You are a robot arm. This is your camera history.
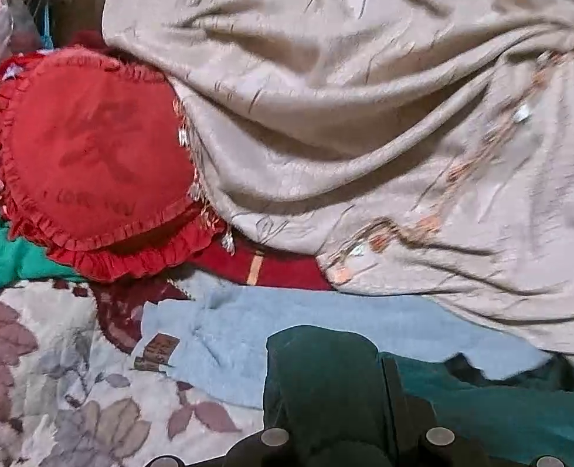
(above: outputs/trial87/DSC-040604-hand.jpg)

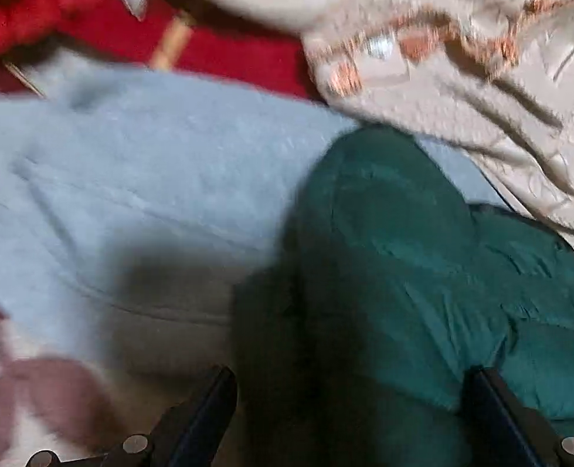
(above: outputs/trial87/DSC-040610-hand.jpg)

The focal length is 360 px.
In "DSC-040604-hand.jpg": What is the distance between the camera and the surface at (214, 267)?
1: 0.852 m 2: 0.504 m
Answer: 2
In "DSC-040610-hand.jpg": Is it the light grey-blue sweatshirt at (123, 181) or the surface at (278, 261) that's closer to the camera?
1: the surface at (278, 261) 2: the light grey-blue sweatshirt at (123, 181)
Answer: 2
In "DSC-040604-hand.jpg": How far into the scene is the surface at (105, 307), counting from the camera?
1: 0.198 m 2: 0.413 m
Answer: 2
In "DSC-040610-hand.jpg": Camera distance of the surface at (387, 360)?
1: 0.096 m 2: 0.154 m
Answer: 1
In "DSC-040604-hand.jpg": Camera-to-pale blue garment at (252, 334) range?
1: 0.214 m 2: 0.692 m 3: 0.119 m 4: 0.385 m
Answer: 4
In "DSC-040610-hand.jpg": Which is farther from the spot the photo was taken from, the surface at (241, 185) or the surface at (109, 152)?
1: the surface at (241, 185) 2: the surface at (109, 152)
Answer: 1
